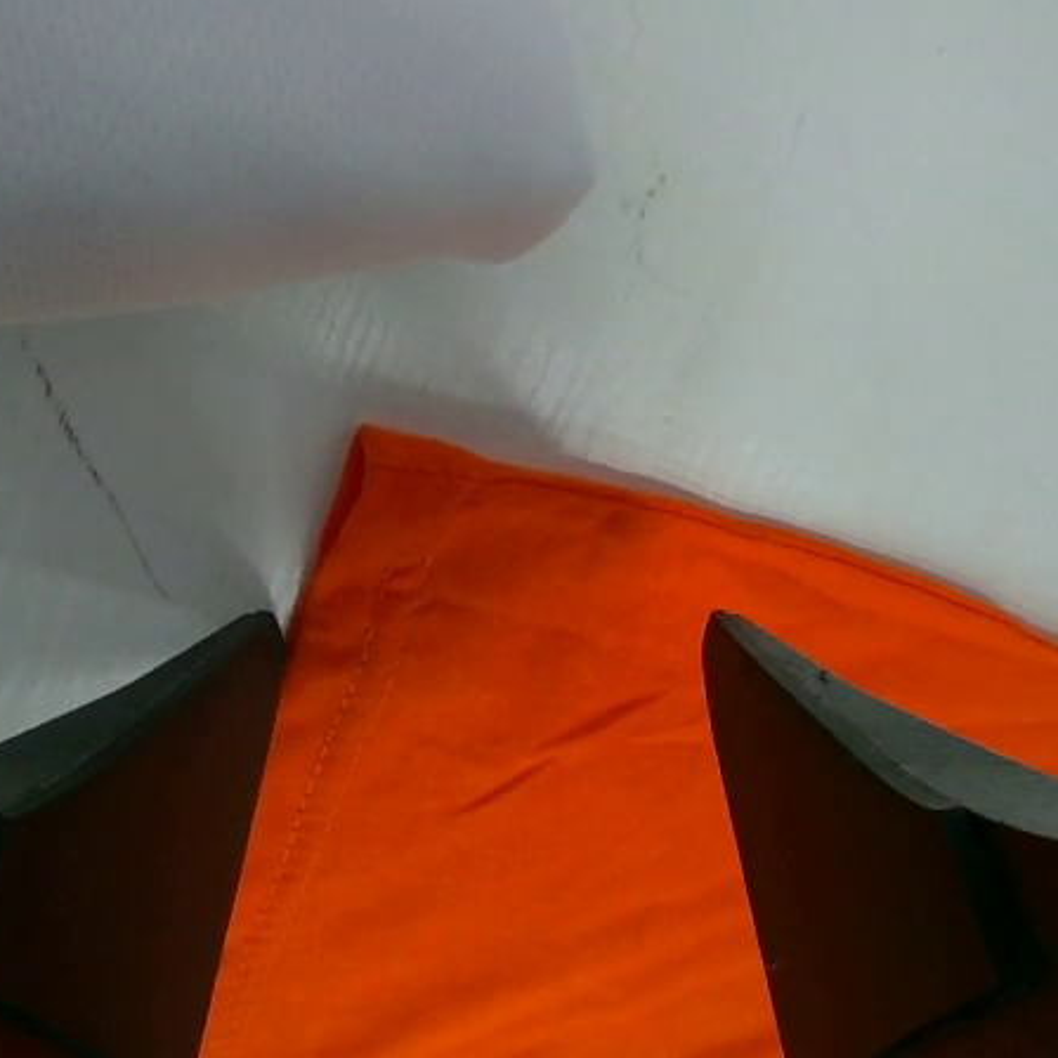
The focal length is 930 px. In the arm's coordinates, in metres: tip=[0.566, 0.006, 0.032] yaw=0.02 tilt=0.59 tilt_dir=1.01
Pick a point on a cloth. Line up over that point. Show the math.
Cloth: pixel (490, 882)
Going straight down, the gripper lands at: (464, 598)
Gap right in the image ≈ 0.005 m
Gap up in the image ≈ -0.067 m
Image right, in the arm's axes = (cos(yaw), sin(yaw)) = (cos(0.02), sin(0.02)) = (1.000, 0.020)
Image up, in the arm's axes = (-sin(yaw), cos(yaw)) = (-0.020, 1.000)
Move = gap right * image right + gap up * image up = 0.005 * (1.000, 0.020) + (-0.067) * (-0.020, 1.000) = (0.006, -0.067) m
New position = tip + move = (0.566, 0.006) + (0.006, -0.067) = (0.572, -0.061) m
Length of the move = sqrt(0.006^2 + (-0.067)^2) = 0.067 m
Lined up already (within 0.02 m)? 0.067 >= 0.02, so no
